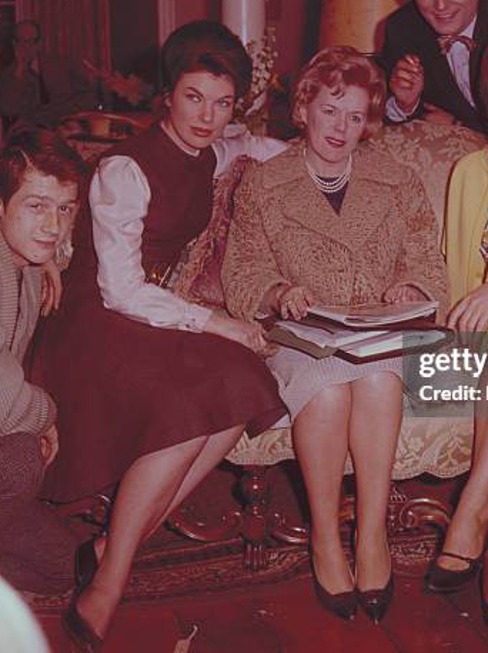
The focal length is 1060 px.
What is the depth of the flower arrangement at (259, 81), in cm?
361.1
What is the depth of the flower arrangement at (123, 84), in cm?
338.5
